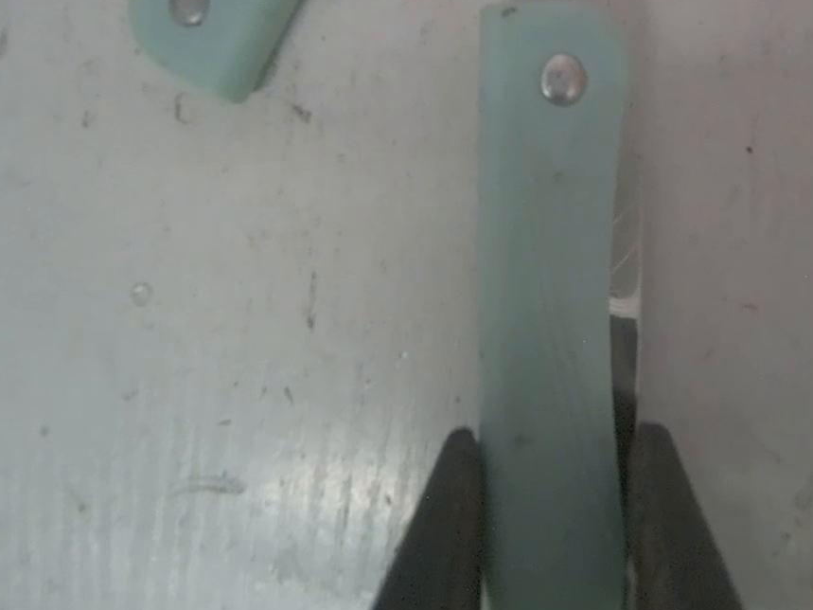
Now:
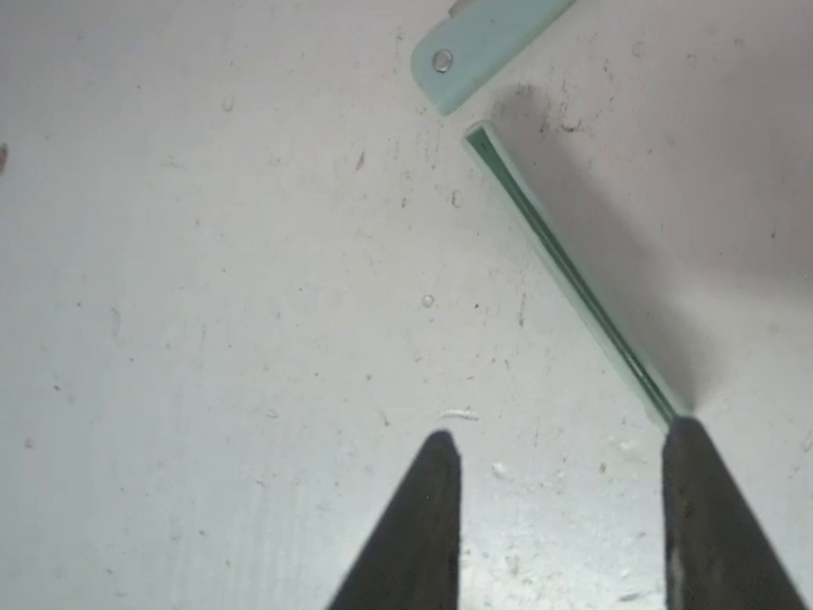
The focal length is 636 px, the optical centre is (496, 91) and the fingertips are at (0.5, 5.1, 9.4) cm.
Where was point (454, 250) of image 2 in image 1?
[184, 201]
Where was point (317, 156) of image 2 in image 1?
out of view
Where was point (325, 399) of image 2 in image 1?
out of view
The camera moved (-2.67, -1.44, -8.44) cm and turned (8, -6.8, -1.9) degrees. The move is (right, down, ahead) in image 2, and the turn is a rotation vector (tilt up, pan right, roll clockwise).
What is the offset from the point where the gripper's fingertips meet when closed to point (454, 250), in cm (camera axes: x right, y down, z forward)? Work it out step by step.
Same point in image 1: (184, 201)
Lens distortion: small
Without the rotation = (184, 201) rotated by (-8, 6.8, 1.9) degrees = (260, 278)
Shift in x = 260 - 454 = -194 px
Pixels from centre = 260 - 496 = -236 px
Depth = (focal length * move right - pixels from centre * move ahead) / shift = (636 * (-2.67) - (-236) * (-8.44)) / (-194) = (-1698.12 - 1991.84) / (-194) = -3689.96 / (-194) = 19.0 cm
Right of the camera ≈ -1.2 cm
Down from the camera ≈ 4.4 cm
From the fingertips = (right, down, depth) - fingertips = (-1.2, 4.4, 19.0) - (0.5, 5.1, 9.4) = (-1.7, -0.7, 9.6) cm
Between the fingers? no
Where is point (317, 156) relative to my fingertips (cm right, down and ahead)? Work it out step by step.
Same point in image 1: out of view, so can't triangulate
Depth by eye ≈ 20.3 cm
Right of the camera = (x - centre x) * depth / focal length = (317 - 496) * 20.3 / 636 = -5.7 cm
Down from the camera = (y - centre y) * depth / focal length = (156 - 91) * 20.3 / 636 = 2.1 cm
From the fingertips = (right, down, depth) - fingertips = (-5.7, 2.1, 20.3) - (0.5, 5.1, 9.4) = (-6.2, -3.0, 10.9) cm
Between the fingers? no
